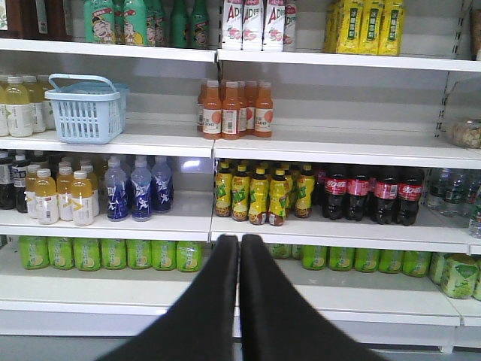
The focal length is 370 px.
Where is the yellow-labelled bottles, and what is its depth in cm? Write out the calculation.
Position in the image: (259, 193)
Endpoints: (257, 224), (260, 166)
Apparent span = sqrt((260 - 257)^2 + (224 - 166)^2) = 58 px
Real span ≈ 20.7 cm
Distance = focal length * real span / apparent span = 370 * 20.7 / 58 = 132.1 cm
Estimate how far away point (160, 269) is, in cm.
147.7
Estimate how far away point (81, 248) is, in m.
1.414
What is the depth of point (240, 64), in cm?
144.4
